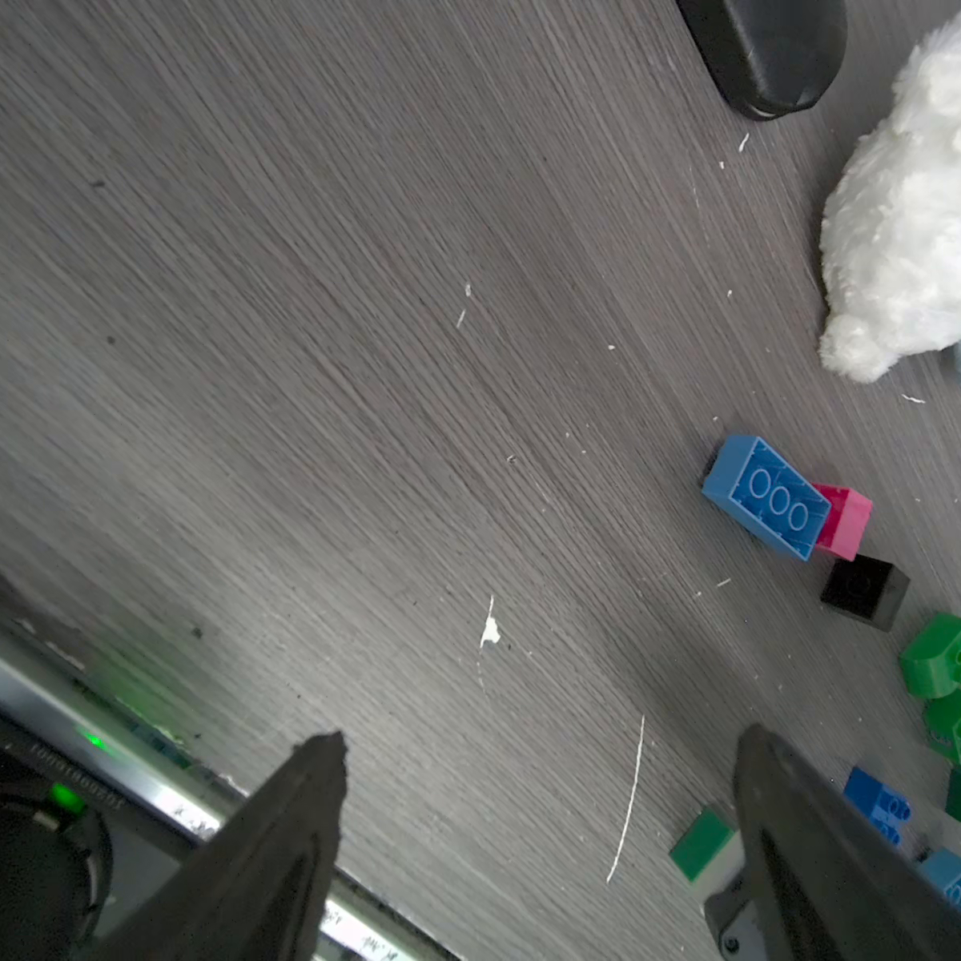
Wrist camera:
### Quick question, how long is the long blue brick seen at <765, 499> (mm)?
69 millimetres.

### For my lab report, what is the width of the long blue brick seen at <765, 499> (mm)?
38 millimetres.

### From the camera's point of view, is the long blue brick seen at <765, 499> or the black brick seen at <862, 590> farther away?
The black brick.

### I want to know how far the pink brick seen at <846, 520> is from the camera. In mm, please.
269 millimetres.

### how far apart the pink brick seen at <846, 520> and the long blue brick seen at <765, 499>
In mm, please.
48 millimetres.

